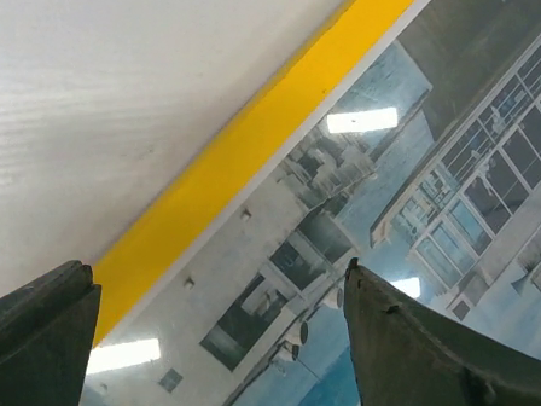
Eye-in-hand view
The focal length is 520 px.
### Tell me the distance from the camera to the point at (202, 260). In inches, please.
Roughly 10 inches

### Taking depth into account, what's the distance between the point at (123, 155) and the point at (457, 172)? In inches, please.
Roughly 7 inches

### How far is the point at (198, 380) from me, looking through this camera? In inches, please.
Roughly 10 inches

### From the camera's point of view, is the point at (123, 155) more than 5 inches away?
Yes

### Can you estimate how far the point at (400, 270) is from the point at (284, 336)? In inches, please.
Roughly 3 inches

### Depth reading at the point at (284, 336)? In inches, please.
Roughly 10 inches

### Compared to the point at (112, 318), how much farther from the lens is the point at (400, 270)? In inches, please.
Roughly 3 inches

### The point at (457, 172) is how far from the camera? In inches, please.
Roughly 11 inches

